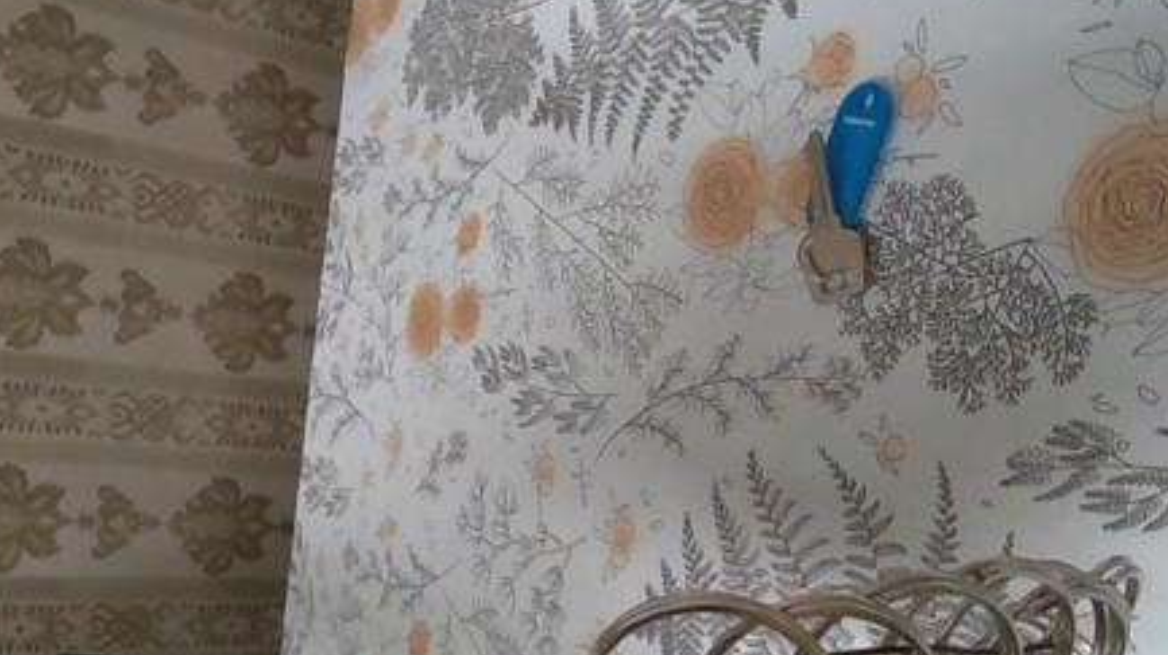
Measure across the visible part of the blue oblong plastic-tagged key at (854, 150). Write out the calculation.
Physical span ≈ 3.8 cm
Opposite edges: (836, 205), (877, 82)
Apparent span = sqrt((877 - 836)^2 + (205 - 82)^2) = 130 px
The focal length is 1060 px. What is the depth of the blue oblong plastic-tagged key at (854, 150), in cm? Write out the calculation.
Distance from the camera = focal length * physical span / apparent span = 1060 * 3.8 / 130 = 31.0 cm
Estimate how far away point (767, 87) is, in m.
0.356
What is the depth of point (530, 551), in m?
0.453
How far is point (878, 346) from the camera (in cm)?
31.2
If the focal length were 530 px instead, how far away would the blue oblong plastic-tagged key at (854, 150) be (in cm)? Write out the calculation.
Distance from the camera = focal length * physical span / apparent span = 530 * 3.8 / 130 = 15.5 cm
